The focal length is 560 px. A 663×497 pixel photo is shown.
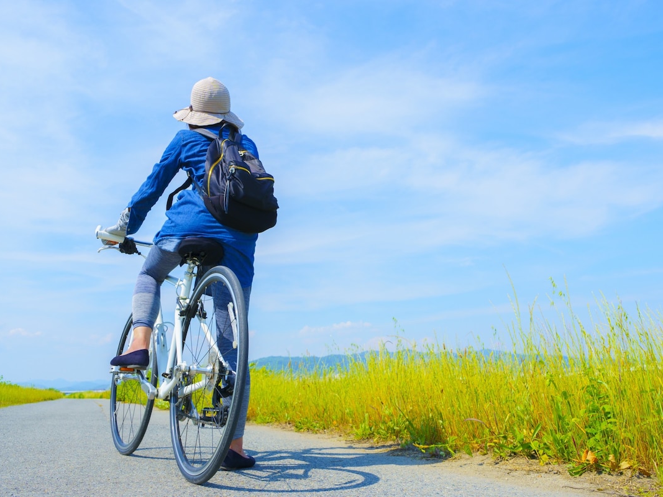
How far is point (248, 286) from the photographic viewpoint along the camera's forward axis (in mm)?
3387

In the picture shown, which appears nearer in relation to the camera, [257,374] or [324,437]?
[324,437]

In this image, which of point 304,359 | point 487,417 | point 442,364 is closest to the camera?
point 487,417

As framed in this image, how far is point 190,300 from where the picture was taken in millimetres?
3400

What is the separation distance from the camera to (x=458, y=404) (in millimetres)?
3946

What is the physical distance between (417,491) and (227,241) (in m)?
1.68

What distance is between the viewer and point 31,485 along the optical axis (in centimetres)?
293

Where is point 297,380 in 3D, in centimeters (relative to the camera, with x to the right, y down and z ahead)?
(-44, 171, 726)

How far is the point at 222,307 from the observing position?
3.25m

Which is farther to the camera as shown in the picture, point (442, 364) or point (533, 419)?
point (442, 364)

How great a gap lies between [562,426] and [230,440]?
1939mm

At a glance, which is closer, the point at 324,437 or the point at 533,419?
the point at 533,419

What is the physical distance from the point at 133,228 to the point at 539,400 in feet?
9.57

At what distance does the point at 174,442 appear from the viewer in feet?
10.8

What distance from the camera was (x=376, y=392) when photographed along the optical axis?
482 centimetres

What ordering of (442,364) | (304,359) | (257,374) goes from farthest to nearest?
(257,374) > (304,359) > (442,364)

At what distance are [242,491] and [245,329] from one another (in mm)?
788

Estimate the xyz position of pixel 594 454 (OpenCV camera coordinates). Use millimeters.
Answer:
(1438, 1124, 3039)

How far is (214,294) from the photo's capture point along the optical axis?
10.7 feet

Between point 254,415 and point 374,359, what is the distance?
8.47 feet

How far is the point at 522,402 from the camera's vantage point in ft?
11.8

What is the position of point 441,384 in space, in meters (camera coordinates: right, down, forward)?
(0.84, 1.04, 4.29)

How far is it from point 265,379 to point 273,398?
1485 mm
